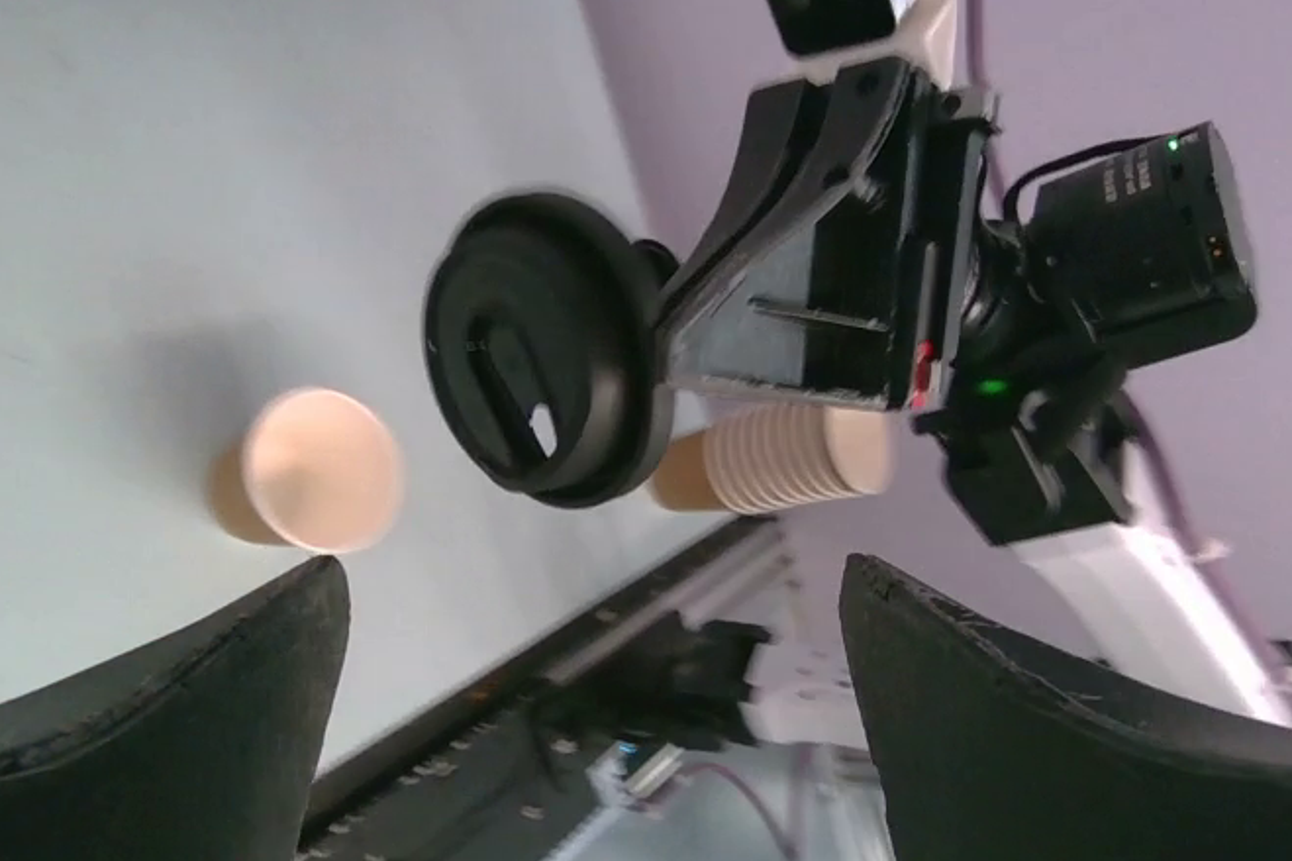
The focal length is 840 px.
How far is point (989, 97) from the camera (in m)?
0.24
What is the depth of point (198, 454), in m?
0.49
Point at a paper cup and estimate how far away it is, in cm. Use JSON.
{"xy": [308, 469], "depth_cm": 51.2}
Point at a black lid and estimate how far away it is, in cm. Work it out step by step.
Position in the image: (546, 354)
Opposite edges: (523, 195), (564, 506)
Span in the image = √((564 - 523)² + (506 - 195)²) = 314 px
Real span ≈ 8.3 cm
Depth = focal length · real span / span in the image = 840 · 8.3 / 314 = 22.2 cm
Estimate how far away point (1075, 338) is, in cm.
30.4
